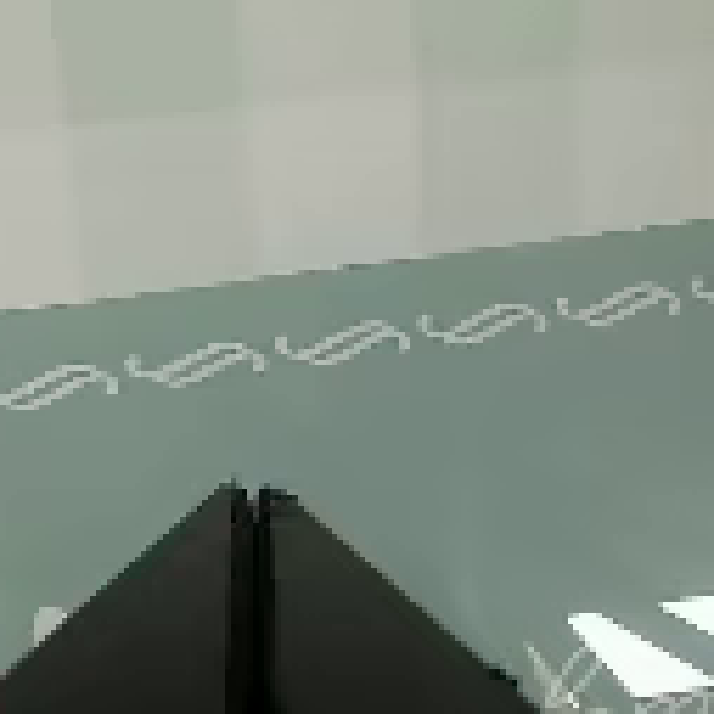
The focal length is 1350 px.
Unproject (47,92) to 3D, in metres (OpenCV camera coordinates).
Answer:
(-0.066, -0.056, 0.283)

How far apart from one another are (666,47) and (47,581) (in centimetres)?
19.1

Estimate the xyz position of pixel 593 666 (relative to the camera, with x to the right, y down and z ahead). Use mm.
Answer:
(62, 82, 363)

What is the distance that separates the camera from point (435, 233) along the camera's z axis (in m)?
0.32

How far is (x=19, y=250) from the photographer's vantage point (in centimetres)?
29.2

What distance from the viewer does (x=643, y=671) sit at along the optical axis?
0.37 m

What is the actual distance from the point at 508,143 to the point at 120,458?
11.6 centimetres

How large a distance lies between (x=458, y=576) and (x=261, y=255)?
0.326 feet

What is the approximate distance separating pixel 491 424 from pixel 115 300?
9.8cm

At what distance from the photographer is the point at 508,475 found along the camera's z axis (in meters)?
0.34

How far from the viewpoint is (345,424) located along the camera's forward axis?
12.81 inches

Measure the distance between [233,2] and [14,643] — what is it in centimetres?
15.8

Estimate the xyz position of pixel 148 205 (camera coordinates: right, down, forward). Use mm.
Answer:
(-46, -34, 297)

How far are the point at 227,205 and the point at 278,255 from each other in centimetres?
1.7

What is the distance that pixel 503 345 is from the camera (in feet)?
1.08

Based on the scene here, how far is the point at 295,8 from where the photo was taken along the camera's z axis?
0.29 m

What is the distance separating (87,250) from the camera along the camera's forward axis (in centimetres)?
29.6

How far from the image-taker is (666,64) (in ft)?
1.04
